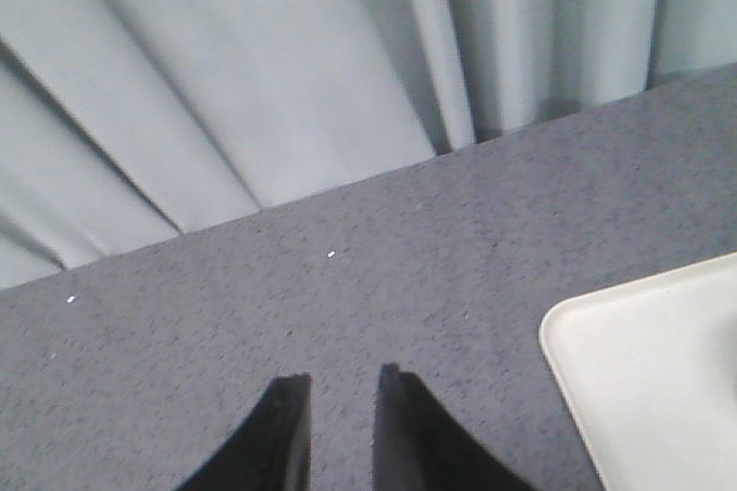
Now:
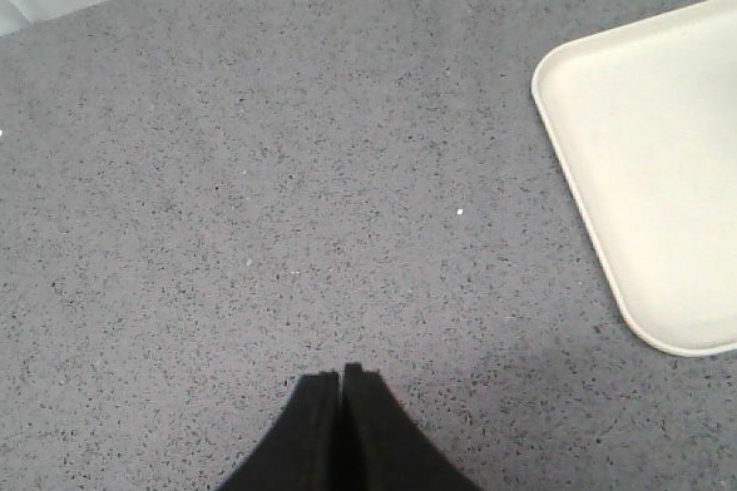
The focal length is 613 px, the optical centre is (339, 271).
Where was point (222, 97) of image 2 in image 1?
[272, 330]
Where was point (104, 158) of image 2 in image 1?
[169, 385]
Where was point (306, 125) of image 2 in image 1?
[345, 360]
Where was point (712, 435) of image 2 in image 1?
out of view
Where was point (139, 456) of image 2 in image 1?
out of view
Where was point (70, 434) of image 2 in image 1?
out of view
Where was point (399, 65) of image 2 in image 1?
[424, 307]
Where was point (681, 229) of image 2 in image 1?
[680, 479]
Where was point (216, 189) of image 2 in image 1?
hidden
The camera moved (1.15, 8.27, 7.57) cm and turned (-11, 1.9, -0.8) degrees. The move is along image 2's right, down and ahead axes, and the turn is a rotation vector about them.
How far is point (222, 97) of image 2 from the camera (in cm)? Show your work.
In image 1: (272, 330)
Lens distortion: small
With the camera's turn undone = (272, 330) rotated by (11, -1.9, 0.8) degrees = (251, 211)
Shift in y = 211 - 97 = 114 px
Pixels from centre = 211 - 271 = -60 px
Depth = (focal length × move down - pixels from centre × move ahead) / shift = (613 × 8.27 - (-60) × 7.57) / 114 = (5069.51 - (-454.2)) / 114 = 5523.71 / 114 = 48.5 cm
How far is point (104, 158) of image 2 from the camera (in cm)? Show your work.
In image 1: (169, 385)
Lens distortion: small
With the camera's turn undone = (169, 385) rotated by (11, -1.9, 0.8) degrees = (149, 264)
Shift in y = 264 - 158 = 106 px
Pixels from centre = 264 - 271 = -7 px
Depth = (focal length × move down - pixels from centre × move ahead) / shift = (613 × 8.27 - (-7) × 7.57) / 106 = (5069.51 - (-52.99)) / 106 = 5122.5 / 106 = 48.3 cm
